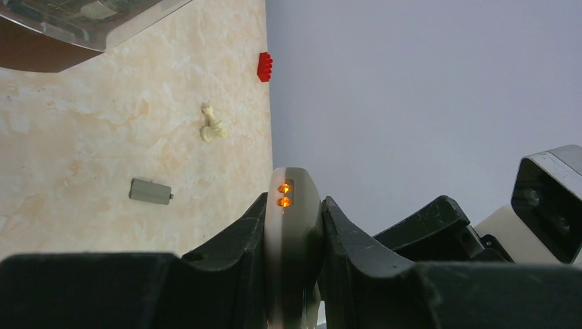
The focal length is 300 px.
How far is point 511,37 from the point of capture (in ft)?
2.160

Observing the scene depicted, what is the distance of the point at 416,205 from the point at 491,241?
1.935 feet

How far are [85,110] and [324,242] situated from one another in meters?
0.293

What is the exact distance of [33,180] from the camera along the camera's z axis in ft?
0.799

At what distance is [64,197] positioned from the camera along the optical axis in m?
0.266

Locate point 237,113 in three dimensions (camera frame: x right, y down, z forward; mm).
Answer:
(-117, -102, 591)

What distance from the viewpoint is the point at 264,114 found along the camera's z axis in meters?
0.730

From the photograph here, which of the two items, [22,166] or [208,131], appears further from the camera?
[208,131]

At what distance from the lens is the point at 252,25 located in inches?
26.84

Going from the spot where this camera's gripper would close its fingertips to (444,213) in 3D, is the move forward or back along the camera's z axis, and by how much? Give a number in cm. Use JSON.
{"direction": "forward", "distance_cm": 2.6}

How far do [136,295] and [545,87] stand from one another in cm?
85.4

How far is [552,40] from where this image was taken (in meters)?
0.637

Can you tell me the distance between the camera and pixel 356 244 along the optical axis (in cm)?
8.7

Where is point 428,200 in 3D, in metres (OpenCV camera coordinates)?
(0.325, 0.088, 0.723)

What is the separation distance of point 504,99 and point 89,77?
2.557ft

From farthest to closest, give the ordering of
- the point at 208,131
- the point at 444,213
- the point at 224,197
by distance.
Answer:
1. the point at 224,197
2. the point at 208,131
3. the point at 444,213

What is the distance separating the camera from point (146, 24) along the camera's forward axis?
0.216m

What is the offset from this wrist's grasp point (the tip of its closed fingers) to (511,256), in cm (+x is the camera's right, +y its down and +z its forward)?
(12.1, 3.2, 1.5)

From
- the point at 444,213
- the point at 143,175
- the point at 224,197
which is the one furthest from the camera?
the point at 224,197

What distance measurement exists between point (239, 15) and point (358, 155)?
1.409 feet

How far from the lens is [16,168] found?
23.2 cm

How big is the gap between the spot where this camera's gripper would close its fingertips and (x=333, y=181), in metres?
0.646

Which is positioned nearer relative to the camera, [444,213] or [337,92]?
[444,213]

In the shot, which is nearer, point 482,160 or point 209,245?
point 209,245

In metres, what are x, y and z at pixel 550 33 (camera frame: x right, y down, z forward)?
(0.554, -0.284, 0.637)

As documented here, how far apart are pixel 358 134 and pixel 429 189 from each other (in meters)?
0.219

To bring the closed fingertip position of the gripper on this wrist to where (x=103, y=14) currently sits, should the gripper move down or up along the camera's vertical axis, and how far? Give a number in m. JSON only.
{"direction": "up", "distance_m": 0.121}
